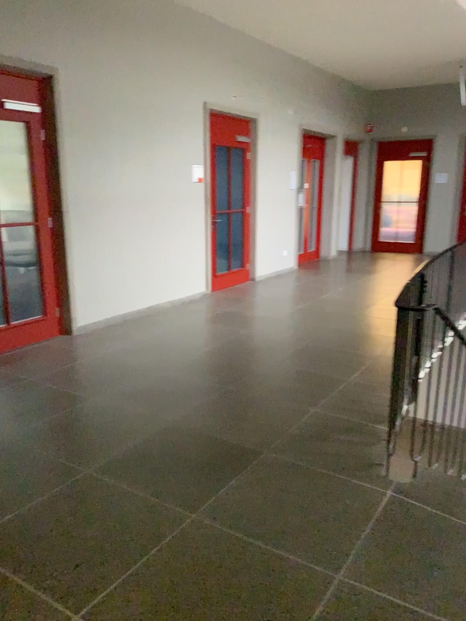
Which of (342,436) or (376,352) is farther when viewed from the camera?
(376,352)

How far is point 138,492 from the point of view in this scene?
2.48 meters

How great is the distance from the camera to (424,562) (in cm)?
204

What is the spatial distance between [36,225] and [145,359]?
1.60 metres

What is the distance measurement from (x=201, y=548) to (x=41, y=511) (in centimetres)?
77

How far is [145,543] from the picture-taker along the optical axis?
2.13m

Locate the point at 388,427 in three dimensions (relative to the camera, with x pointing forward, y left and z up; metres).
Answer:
(2.81, -0.85, -0.67)

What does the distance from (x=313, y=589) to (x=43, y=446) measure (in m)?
1.72

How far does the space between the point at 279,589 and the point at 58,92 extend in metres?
4.45

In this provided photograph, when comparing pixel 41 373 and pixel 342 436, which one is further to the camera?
pixel 41 373

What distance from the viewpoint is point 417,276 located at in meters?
3.13

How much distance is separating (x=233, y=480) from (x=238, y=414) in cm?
78

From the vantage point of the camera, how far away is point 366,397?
3641mm

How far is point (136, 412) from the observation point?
3373 mm

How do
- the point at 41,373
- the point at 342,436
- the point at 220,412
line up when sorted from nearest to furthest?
the point at 342,436 < the point at 220,412 < the point at 41,373

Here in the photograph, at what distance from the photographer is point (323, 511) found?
7.73 ft

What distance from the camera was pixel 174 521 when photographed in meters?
2.27

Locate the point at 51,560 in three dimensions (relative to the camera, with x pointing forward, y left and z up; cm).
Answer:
(203, 71, -101)

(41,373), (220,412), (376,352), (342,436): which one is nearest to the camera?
(342,436)

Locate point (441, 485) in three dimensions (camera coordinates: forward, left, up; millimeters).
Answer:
(2570, -1045, -905)

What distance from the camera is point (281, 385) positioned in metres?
3.86

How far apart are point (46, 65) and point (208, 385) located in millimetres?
3141
